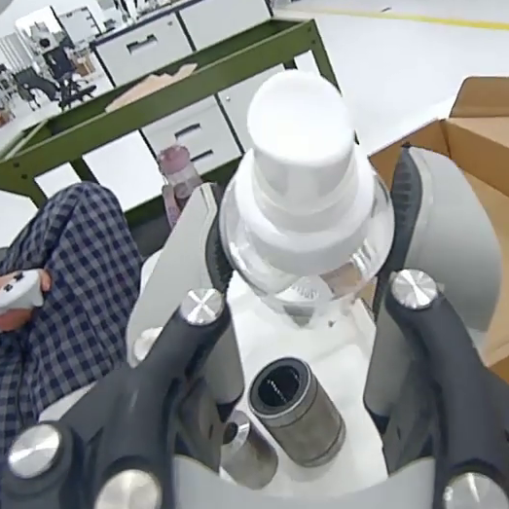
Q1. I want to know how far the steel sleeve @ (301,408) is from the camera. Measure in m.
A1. 0.320 meters

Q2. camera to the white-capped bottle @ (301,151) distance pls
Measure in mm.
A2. 81 millimeters

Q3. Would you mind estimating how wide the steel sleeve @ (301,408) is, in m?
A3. 0.048 meters

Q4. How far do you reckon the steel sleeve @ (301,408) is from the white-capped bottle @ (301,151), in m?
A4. 0.287 meters

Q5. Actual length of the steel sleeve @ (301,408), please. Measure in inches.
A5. 3.4 inches

